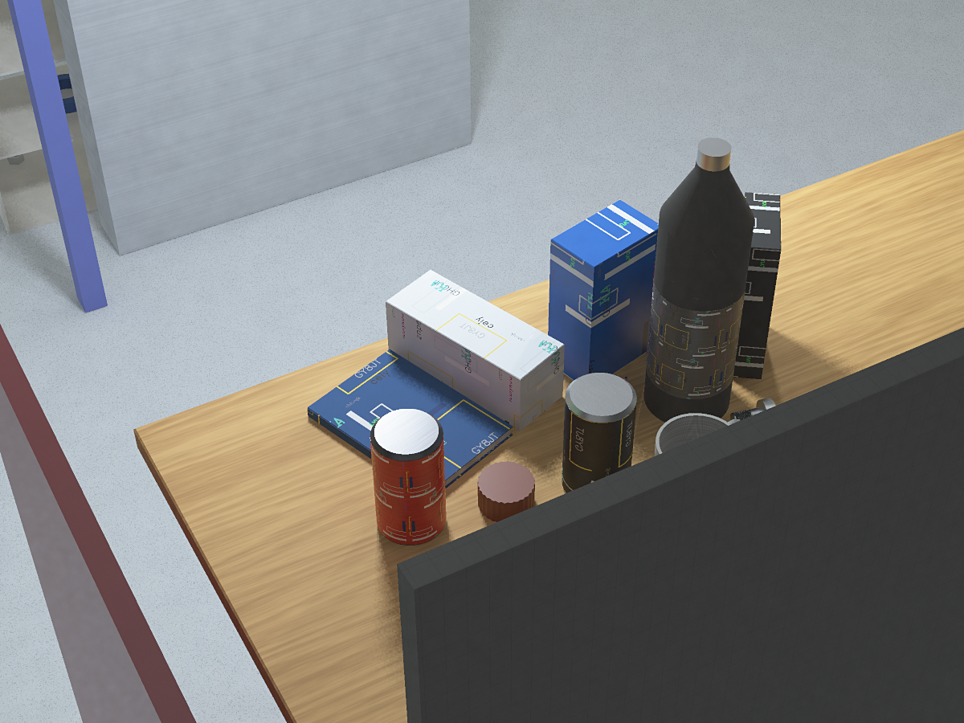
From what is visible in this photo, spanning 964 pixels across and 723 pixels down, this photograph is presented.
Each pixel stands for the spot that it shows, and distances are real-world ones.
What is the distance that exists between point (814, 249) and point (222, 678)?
3.852 feet

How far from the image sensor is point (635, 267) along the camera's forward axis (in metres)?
1.572

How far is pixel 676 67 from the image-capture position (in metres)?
3.711

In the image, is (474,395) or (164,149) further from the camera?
(164,149)

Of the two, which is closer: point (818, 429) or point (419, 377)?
point (818, 429)

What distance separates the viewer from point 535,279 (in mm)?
3136

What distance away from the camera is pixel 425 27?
3.227 meters

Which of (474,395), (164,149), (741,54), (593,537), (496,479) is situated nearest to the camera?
(593,537)

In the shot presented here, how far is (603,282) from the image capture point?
1.546 m

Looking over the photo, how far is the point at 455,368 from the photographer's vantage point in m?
1.606

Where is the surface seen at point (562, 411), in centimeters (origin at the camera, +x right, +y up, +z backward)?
(8.2, -5.1, -161.0)

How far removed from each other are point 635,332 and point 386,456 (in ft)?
1.176

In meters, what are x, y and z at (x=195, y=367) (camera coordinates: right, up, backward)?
(-0.536, -0.011, -2.952)

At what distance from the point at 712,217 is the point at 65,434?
1.711 m

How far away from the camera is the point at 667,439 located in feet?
4.825

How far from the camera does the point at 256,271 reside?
316.1 cm

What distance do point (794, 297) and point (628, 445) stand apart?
1.222 feet
